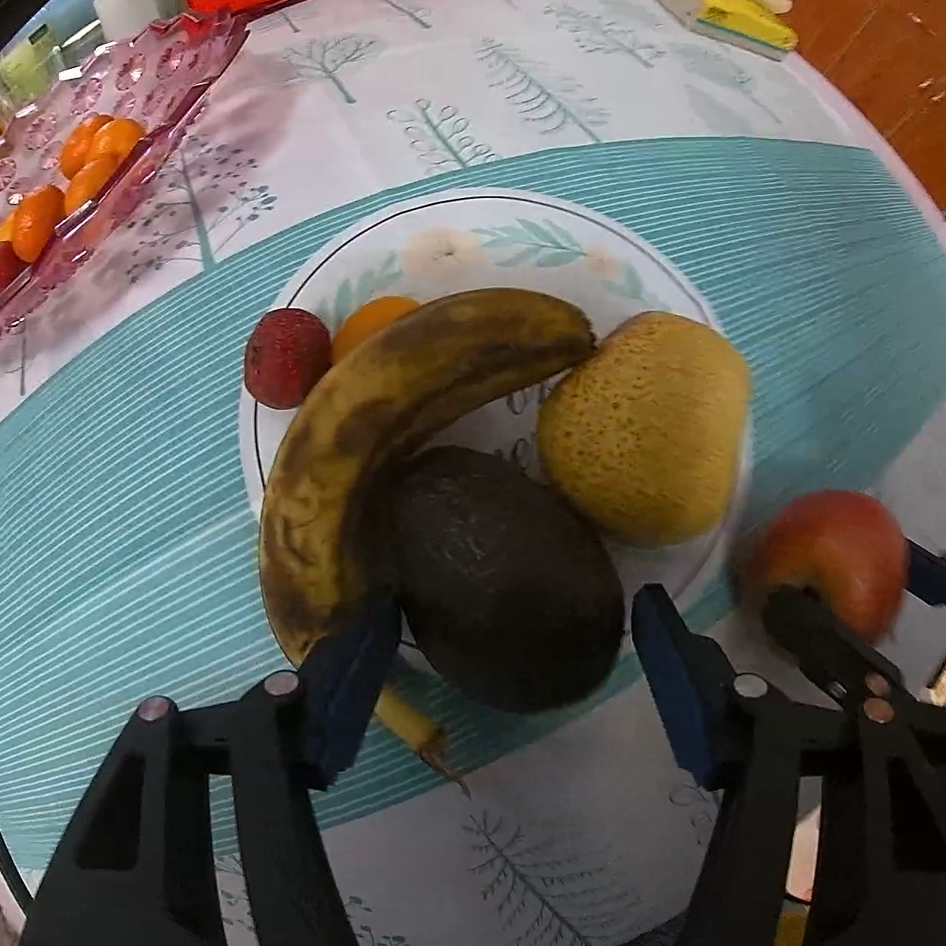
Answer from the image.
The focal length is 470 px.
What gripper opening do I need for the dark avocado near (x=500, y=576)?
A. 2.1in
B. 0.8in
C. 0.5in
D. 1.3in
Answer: A
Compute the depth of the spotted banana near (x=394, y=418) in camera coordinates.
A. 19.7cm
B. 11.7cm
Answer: B
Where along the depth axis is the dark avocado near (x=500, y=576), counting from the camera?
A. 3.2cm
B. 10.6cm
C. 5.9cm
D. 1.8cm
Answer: B
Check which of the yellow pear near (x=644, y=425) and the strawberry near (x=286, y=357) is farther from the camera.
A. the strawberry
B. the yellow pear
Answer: A
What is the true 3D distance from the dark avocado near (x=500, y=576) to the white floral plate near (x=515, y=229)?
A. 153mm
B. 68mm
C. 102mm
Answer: A
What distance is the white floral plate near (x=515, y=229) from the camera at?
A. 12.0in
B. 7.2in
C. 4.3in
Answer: B
